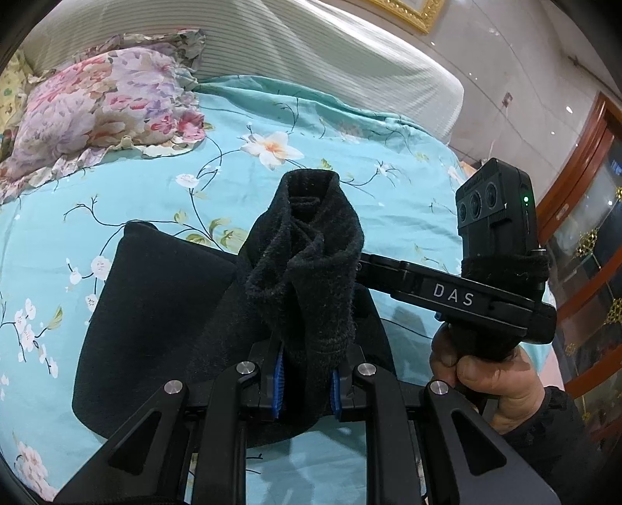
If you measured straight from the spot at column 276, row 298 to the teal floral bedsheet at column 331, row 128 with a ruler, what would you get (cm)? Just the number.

50.9

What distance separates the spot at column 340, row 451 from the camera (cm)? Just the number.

14.8

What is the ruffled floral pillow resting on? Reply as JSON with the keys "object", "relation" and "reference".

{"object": "ruffled floral pillow", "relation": "on", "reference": "bed"}

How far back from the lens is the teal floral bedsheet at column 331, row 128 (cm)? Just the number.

47.9

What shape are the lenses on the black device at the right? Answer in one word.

Round

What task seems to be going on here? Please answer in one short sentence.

Someone seems to be using grippers to handle or fold a dark piece of fabric on a bed.

